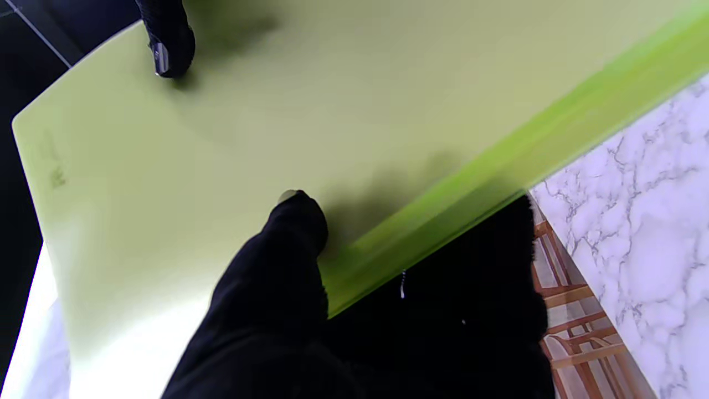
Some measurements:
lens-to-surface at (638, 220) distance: 11.7 inches
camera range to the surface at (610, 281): 14.0 inches
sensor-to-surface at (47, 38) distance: 88.2 inches
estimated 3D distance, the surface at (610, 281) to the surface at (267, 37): 17.3 inches
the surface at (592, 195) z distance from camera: 13.9 inches
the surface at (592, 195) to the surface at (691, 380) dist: 7.8 inches
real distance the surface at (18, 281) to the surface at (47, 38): 70.7 inches
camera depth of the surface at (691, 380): 10.8 inches
